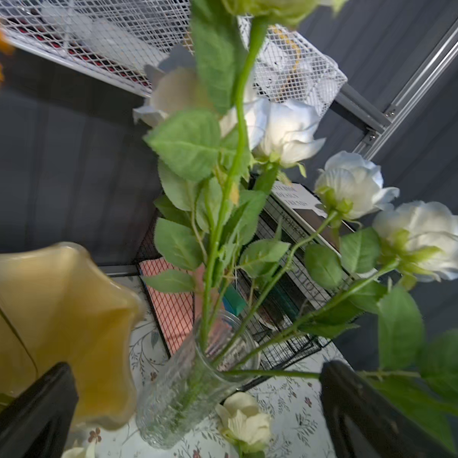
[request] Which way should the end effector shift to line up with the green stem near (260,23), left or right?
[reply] Right.
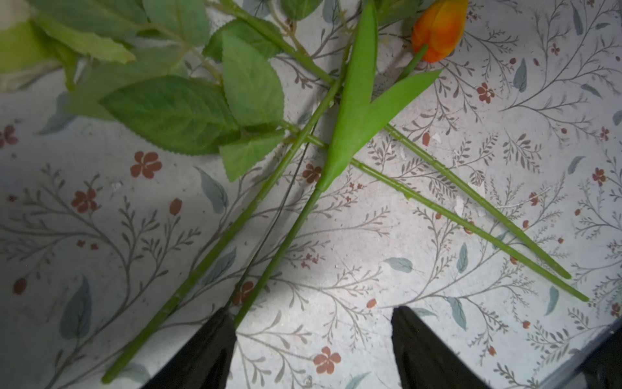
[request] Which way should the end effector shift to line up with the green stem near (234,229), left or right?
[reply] Left.
